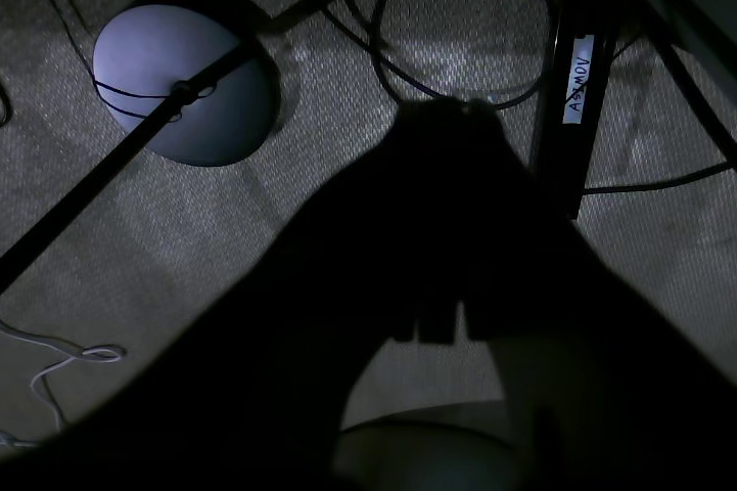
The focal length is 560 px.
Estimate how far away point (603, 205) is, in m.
0.82
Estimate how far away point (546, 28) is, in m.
0.67
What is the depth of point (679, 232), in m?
0.84
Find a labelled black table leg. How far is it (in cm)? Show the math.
Location: (576, 83)
Endpoints: (550, 61), (610, 69)
Span in the image = sqrt((610 - 550)^2 + (69 - 61)^2) = 61 px
Physical span: about 6.4 cm
Distance = focal length * physical span / span in the image = 560 * 6.4 / 61 = 58.8 cm
